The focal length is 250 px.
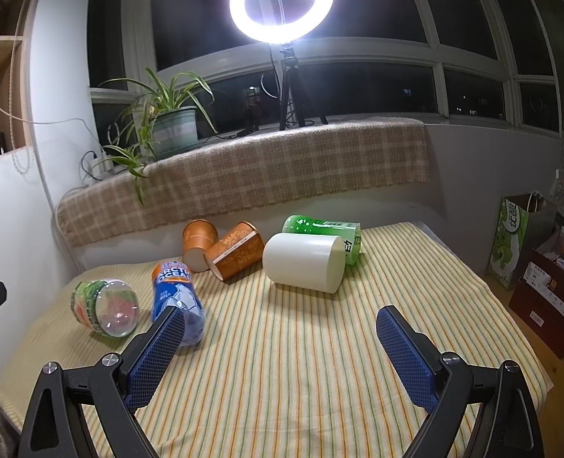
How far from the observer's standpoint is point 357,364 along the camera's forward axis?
207mm

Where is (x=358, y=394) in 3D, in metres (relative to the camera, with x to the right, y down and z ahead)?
(0.069, 0.148, 0.176)

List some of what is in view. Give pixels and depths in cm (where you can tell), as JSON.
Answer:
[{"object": "white cup", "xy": [304, 262], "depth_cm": 29.4}, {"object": "blue bottle", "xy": [175, 292], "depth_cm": 26.0}, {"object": "ring light", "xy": [280, 1]}, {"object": "green bottle", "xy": [326, 229]}, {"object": "green bag", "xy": [518, 236]}]

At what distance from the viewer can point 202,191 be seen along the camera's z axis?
468mm

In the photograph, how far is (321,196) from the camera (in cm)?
48.1

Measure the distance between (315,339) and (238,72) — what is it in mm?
1213

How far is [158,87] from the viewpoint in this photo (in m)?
0.50

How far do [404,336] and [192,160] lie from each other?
460mm

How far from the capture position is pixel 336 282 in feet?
1.00

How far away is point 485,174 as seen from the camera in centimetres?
45.5

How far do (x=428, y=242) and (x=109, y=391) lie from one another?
441 mm

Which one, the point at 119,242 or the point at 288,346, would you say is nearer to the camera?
the point at 288,346

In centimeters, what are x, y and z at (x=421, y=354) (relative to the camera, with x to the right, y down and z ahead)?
(4.9, 4.3, 6.8)

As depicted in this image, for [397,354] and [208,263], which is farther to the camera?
[208,263]

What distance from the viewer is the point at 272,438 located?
15.0 cm

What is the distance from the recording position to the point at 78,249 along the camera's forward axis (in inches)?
20.47

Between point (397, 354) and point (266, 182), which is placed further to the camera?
point (266, 182)

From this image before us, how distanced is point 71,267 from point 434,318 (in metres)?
0.84
